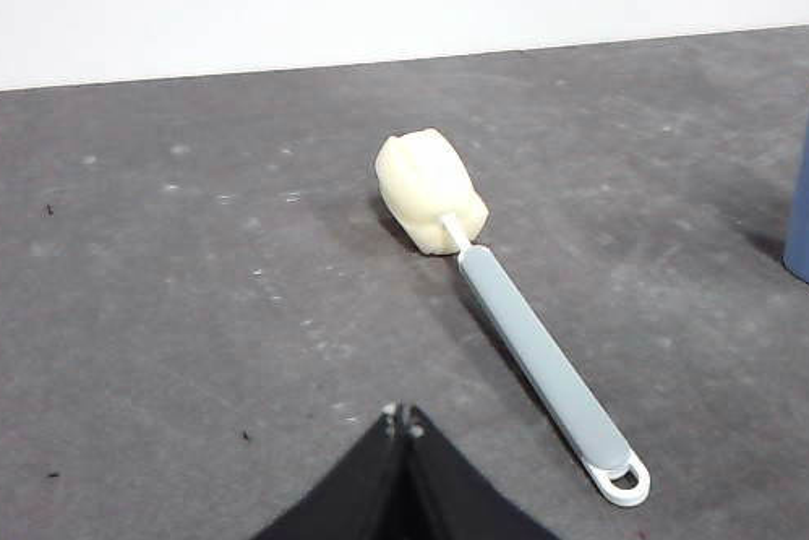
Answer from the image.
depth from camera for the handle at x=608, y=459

28.6 centimetres.

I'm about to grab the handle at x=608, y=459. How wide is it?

1.9 centimetres.

